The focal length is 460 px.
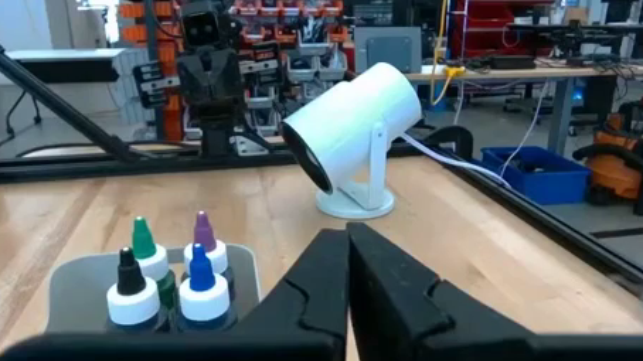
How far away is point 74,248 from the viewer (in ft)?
1.619

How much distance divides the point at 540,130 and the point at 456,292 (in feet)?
12.339

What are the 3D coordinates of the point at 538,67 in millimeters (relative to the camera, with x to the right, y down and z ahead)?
(1216, -637, 2592)

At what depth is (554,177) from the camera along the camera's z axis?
8.216ft

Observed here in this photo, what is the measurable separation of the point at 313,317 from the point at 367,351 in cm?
2.9

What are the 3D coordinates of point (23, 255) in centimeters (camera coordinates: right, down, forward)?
(-31.8, 8.0, 47.6)

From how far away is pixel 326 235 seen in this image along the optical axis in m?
0.098

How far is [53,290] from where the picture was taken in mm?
296

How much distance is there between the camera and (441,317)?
6.4 cm

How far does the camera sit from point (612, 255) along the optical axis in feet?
1.526

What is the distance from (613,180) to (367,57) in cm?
148.1

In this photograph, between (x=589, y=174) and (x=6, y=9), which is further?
(x=6, y=9)

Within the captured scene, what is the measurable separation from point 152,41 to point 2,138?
2.061 m

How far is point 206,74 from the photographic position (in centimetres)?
52.7

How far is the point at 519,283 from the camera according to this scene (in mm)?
438

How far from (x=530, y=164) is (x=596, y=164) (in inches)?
13.09

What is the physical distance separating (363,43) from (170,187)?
1.800 metres

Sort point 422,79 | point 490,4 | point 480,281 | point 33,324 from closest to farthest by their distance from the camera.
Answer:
point 33,324 → point 480,281 → point 422,79 → point 490,4

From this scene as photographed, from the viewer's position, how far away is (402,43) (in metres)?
2.269

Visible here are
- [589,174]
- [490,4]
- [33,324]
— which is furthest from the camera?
[490,4]

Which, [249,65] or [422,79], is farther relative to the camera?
[422,79]

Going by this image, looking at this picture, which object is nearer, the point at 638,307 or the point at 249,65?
the point at 638,307

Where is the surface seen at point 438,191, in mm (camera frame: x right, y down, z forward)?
(161, 15, 644)
